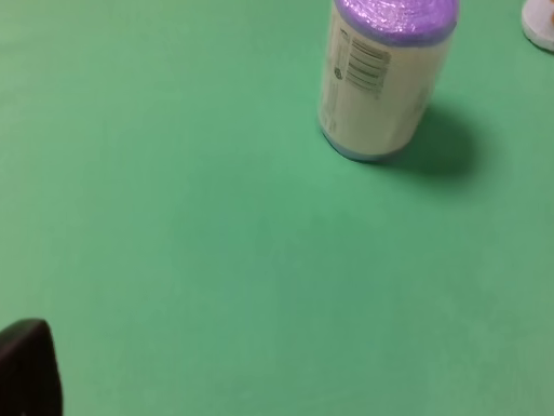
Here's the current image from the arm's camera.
From where this photo was taken, how far away is pixel (157, 240), in centimeters? Answer: approximately 38.0cm
which of pixel (462, 405) and pixel (72, 112) does the camera see from farther away Answer: pixel (72, 112)
Less than 26cm between the lens and pixel (46, 109)? Write 1 for yes and 0 for no. Answer: 0
What's the length of the vector from pixel (72, 112) to pixel (273, 30), in centimeters? Answer: approximately 14.7cm
ok so pixel (273, 30) and pixel (365, 290), which one is further away from the camera in this shot Answer: pixel (273, 30)
Need depth of pixel (448, 334) from the camera. Use centimeters. Answer: approximately 35.8cm
Please give distance of pixel (462, 405) from pixel (157, 240). Use centimeters. Answer: approximately 18.8cm
What's the distance between pixel (365, 290) and pixel (448, 334), in centimeters? Answer: approximately 5.0cm
